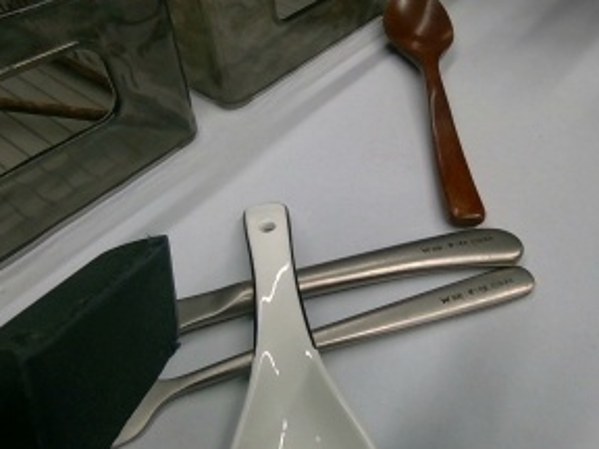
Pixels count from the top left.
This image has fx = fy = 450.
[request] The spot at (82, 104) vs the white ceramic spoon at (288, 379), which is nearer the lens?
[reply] the white ceramic spoon at (288, 379)
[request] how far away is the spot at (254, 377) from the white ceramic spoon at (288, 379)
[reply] 1.0 centimetres
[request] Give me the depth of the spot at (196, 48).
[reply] 21.4 centimetres
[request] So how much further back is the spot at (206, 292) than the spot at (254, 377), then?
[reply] 2.8 centimetres
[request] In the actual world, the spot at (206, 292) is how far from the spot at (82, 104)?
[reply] 13.4 centimetres
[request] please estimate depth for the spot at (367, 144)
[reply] 21.5 centimetres
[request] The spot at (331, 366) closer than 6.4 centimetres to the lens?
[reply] no
